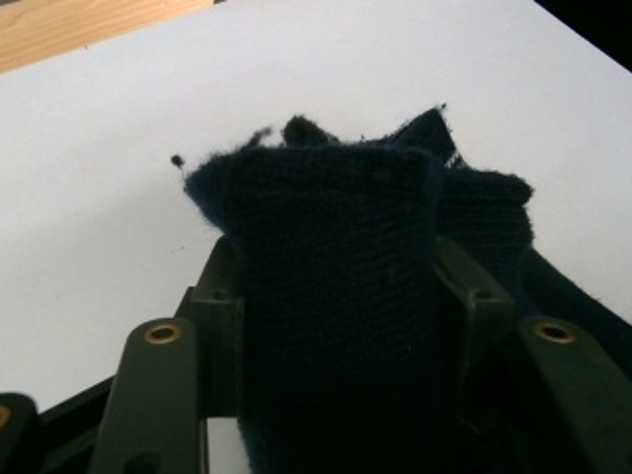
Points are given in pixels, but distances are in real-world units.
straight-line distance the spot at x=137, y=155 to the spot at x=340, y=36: 20 cm
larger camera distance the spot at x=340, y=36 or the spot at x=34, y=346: the spot at x=340, y=36
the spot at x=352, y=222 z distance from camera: 8 cm
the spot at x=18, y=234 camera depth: 22 cm
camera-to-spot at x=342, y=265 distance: 8 cm
